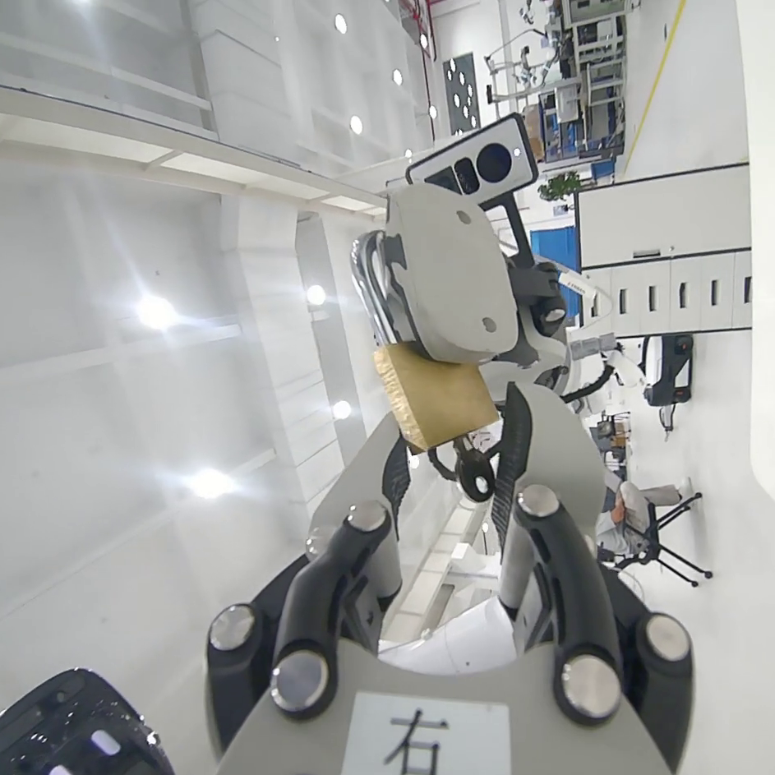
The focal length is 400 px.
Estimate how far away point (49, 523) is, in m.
2.374
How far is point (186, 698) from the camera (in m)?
3.087
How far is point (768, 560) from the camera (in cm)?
208.2
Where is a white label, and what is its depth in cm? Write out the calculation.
Location: (406, 745)
Endpoints: (347, 741), (511, 755)
Size in pixels = sqrt((511 - 347)**2 + (755 - 741)**2) = 165 px
Physical size ~ 2.2 cm
Distance = focal length * physical size / size in pixels = 400 * 2.2 / 165 = 5.3 cm
